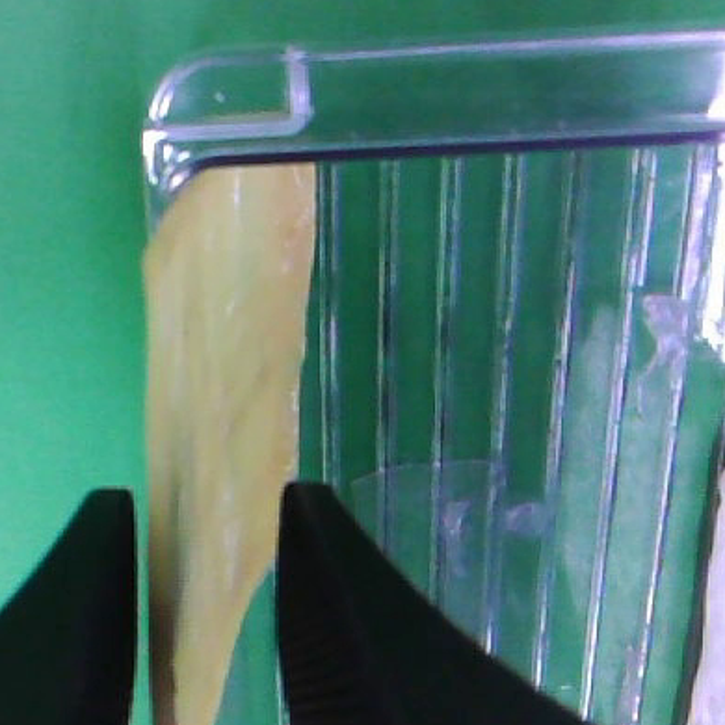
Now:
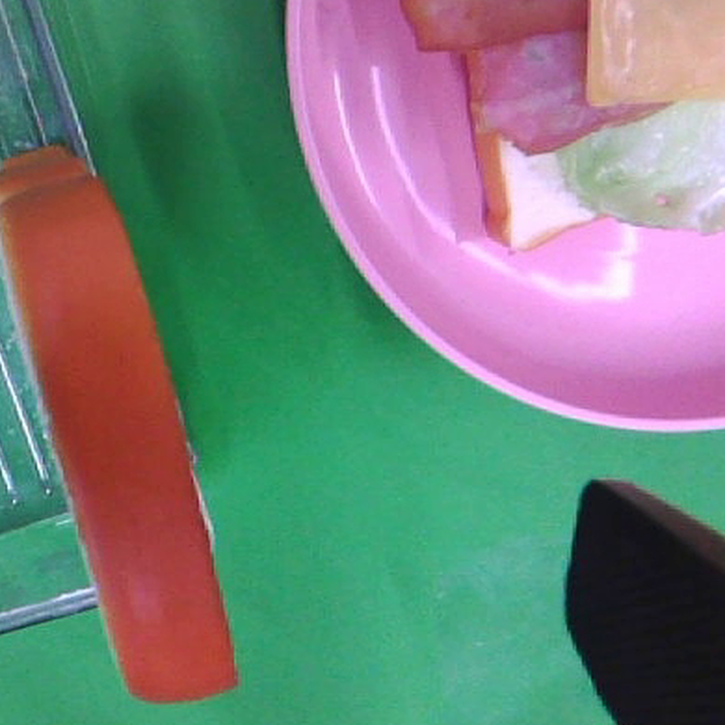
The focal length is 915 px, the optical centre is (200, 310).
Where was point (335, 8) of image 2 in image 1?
out of view
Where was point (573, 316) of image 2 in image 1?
out of view
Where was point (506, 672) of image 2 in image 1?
out of view
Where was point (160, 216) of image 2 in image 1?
out of view
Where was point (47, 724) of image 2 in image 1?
out of view
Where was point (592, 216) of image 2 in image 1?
out of view
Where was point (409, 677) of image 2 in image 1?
out of view
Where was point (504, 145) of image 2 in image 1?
out of view
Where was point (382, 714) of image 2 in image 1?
out of view
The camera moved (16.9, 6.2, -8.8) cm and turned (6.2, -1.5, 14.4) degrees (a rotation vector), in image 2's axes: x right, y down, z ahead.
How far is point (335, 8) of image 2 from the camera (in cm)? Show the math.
Match in image 1: out of view, so can't triangulate
Estimated depth ≈ 24.6 cm
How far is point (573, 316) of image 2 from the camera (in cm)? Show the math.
Match in image 1: out of view, so can't triangulate
Estimated depth ≈ 26.4 cm
